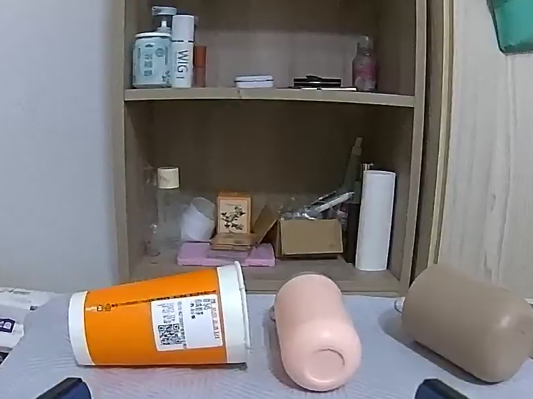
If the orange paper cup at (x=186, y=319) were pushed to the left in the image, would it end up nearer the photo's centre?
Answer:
no
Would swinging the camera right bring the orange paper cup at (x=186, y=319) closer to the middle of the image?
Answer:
no
